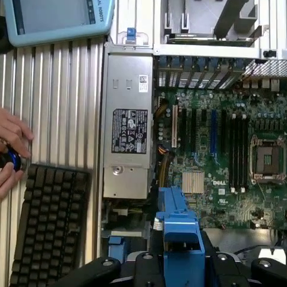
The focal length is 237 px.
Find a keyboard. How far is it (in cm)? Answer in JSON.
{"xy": [47, 228], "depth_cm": 46.5}
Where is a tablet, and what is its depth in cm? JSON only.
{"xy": [59, 18], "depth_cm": 48.4}
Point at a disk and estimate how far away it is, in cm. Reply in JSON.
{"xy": [179, 237], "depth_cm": 10.8}
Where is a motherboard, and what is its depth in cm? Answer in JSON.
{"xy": [239, 156], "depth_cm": 48.8}
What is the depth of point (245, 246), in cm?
48.4
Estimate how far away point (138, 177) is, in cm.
34.0
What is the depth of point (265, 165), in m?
0.487
